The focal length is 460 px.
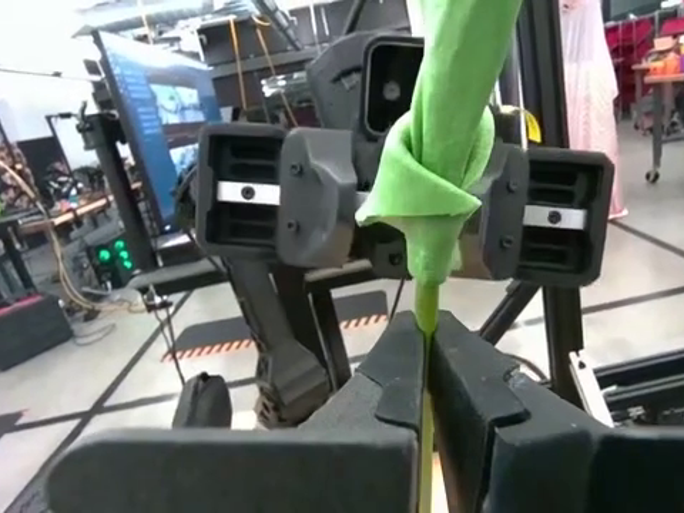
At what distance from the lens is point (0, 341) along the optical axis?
3.517 m

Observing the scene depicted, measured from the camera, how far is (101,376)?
3087mm

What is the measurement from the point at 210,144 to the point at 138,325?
156.17 inches

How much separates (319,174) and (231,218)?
5.4cm

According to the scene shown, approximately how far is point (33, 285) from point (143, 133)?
3686mm

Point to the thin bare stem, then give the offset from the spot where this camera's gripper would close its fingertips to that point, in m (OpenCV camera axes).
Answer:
(428, 304), offset (-0.001, -0.010, -0.013)

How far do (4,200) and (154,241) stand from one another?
3694mm

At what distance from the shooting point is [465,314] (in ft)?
8.204

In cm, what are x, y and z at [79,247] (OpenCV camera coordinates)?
(-258.4, -9.0, 476.9)

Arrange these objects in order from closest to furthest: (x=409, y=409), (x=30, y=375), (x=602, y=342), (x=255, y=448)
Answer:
1. (x=255, y=448)
2. (x=409, y=409)
3. (x=602, y=342)
4. (x=30, y=375)

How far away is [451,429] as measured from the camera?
8.0 cm

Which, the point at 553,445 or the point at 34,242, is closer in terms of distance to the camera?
the point at 553,445

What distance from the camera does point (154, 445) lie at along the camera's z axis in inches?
1.40

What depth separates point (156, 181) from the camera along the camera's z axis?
1138 mm

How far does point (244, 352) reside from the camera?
2.903m

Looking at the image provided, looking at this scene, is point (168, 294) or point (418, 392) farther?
point (168, 294)

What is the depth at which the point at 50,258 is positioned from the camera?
4576 millimetres

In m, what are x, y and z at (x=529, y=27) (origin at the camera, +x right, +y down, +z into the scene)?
(0.188, -0.229, 0.447)
